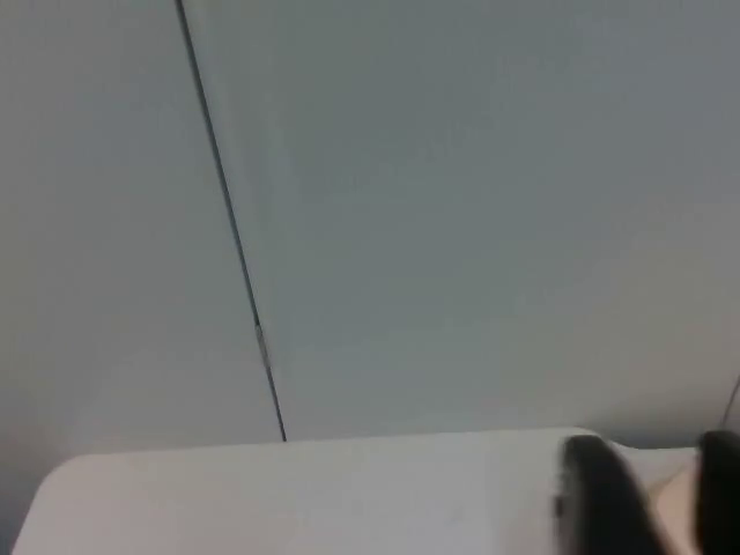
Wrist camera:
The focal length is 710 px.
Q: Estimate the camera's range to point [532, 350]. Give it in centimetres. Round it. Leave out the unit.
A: 58
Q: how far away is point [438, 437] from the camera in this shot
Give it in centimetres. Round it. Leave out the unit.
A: 64
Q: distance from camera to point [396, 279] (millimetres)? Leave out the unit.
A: 531
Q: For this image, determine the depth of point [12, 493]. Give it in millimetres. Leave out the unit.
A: 684
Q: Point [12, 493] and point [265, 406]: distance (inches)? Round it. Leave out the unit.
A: 11
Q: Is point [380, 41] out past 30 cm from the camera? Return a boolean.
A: true
